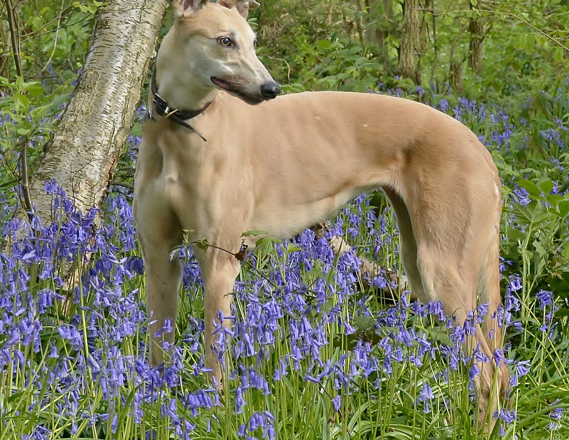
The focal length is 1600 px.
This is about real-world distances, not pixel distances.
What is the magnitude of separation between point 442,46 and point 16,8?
36.9ft

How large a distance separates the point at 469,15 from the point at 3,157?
6458 millimetres

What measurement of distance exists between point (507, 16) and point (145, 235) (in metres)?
8.39

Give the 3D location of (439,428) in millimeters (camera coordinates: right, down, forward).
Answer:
(597, 802, 6163)

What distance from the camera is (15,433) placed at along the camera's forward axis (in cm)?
486

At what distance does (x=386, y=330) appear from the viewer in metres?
6.35

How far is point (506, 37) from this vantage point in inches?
820

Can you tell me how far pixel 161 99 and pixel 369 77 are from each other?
7.01 meters

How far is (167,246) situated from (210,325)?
63 cm

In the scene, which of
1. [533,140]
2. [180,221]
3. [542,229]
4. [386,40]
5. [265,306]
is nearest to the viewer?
[265,306]

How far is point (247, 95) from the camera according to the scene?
687 cm

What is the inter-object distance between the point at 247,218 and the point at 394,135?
3.44ft

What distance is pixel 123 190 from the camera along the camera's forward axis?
452 inches

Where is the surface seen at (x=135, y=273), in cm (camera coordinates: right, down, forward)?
(-72, 26, 778)

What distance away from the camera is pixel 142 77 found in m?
9.65

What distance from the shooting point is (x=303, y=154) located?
8279 millimetres

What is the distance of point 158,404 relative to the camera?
4656 mm

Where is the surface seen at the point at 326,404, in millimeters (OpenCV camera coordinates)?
(147, 645, 5589)

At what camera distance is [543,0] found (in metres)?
11.3

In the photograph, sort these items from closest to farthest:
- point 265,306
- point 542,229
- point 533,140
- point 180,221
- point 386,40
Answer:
point 265,306 → point 180,221 → point 542,229 → point 533,140 → point 386,40

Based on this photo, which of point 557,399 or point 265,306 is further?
point 557,399

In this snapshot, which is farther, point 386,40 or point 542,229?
point 386,40
